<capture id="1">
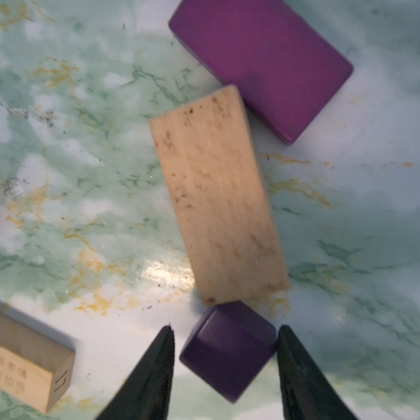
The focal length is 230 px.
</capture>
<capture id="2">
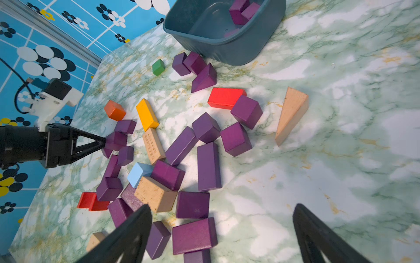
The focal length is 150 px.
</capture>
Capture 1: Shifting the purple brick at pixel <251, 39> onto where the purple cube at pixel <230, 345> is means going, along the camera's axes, 0.008 m to the left, 0.113 m down and 0.002 m forward.
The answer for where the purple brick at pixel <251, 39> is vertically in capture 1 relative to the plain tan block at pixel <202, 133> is up.
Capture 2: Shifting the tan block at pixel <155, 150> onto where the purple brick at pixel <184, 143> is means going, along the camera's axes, 0.058 m to the right, 0.016 m up and 0.023 m back.
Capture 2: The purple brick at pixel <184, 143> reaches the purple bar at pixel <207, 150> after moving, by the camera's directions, 0.040 m to the right, 0.009 m down and 0.026 m back.
